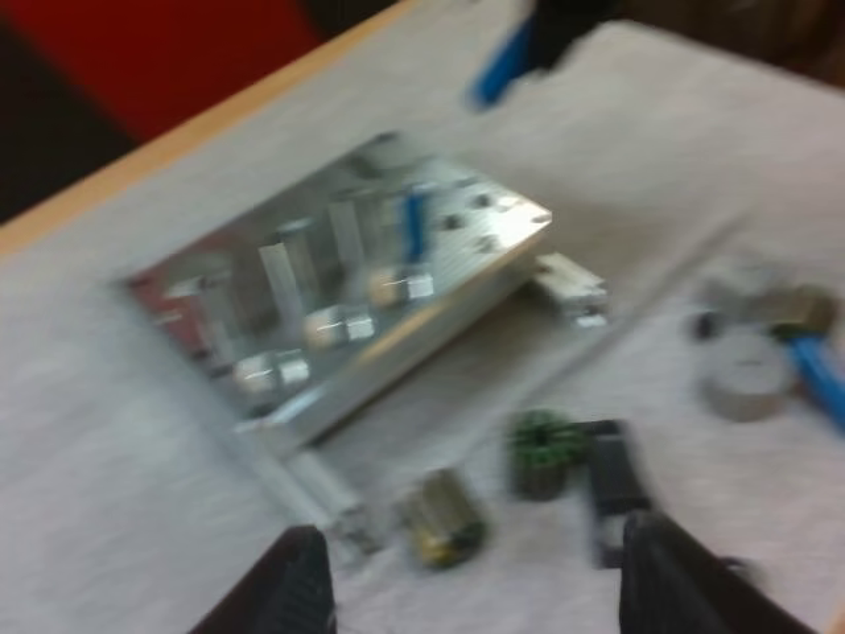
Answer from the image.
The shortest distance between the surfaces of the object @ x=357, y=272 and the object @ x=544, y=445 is 86 mm.
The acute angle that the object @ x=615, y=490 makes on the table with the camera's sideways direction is 88°.
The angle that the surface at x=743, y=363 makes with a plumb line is 86°.
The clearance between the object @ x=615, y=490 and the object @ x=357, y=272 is 104 mm.
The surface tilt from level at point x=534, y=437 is 2°.
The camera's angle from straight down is 45°.
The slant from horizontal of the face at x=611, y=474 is 2°.
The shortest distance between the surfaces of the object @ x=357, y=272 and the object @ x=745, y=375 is 127 mm.
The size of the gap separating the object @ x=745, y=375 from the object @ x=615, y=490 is 54 mm.
